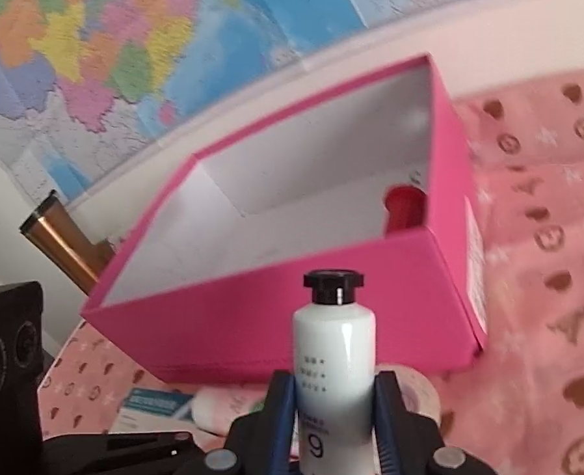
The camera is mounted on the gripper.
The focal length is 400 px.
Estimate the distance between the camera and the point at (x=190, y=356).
Approx. 28.3 centimeters
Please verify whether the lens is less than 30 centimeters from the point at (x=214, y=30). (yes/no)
No
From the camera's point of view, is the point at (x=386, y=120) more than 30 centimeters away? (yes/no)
Yes
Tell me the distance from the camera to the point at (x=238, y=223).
Approx. 50.3 centimeters
